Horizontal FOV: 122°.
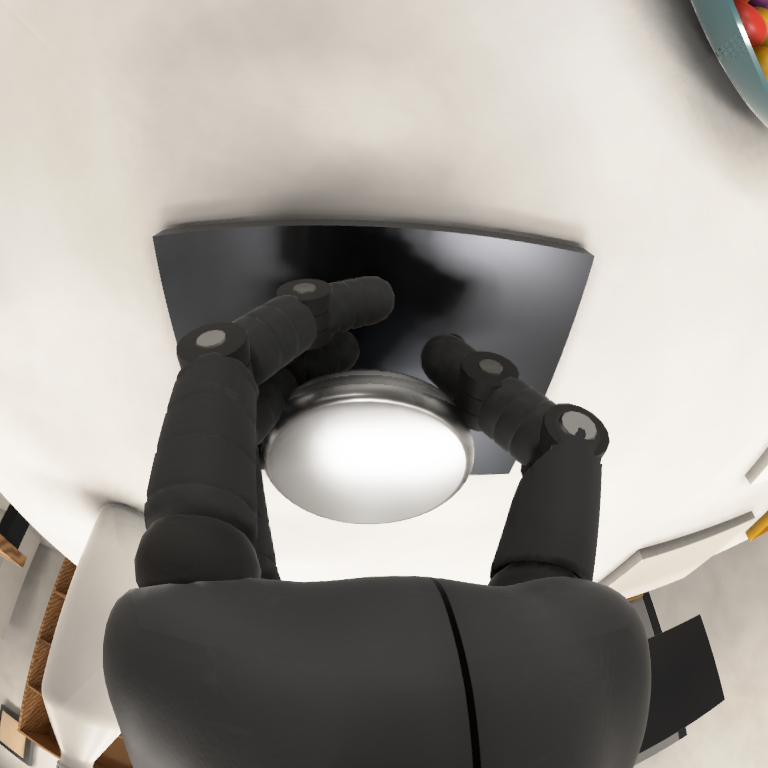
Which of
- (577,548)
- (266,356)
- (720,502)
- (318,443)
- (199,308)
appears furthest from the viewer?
(720,502)

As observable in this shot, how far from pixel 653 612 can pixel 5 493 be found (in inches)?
81.79

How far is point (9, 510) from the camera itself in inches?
22.19

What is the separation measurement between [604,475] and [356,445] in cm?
22.9

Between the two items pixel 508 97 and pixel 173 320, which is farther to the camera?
pixel 173 320

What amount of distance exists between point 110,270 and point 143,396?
0.079 m

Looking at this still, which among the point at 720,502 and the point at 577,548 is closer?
the point at 577,548

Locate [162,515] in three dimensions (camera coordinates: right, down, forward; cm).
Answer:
(-3.1, 1.9, 4.2)

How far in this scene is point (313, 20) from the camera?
0.077 meters

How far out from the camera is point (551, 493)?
72mm

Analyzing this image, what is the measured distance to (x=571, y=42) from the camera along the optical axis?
0.077m

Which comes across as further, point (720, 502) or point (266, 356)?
point (720, 502)

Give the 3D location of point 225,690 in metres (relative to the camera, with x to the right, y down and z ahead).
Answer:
(-0.014, 0.028, 0.022)

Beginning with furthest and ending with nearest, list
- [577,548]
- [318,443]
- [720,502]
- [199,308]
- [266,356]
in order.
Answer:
[720,502]
[199,308]
[318,443]
[266,356]
[577,548]

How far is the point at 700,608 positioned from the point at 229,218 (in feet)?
8.794

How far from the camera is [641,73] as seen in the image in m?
0.079

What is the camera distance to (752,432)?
22.8cm

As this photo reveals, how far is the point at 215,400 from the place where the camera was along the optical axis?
0.060 metres

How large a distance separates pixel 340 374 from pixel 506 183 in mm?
96

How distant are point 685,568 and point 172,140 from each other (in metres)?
0.884

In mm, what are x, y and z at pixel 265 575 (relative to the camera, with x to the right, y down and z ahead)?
(-23, 38, 61)

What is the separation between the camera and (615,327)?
0.516ft

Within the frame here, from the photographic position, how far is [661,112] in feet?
0.290
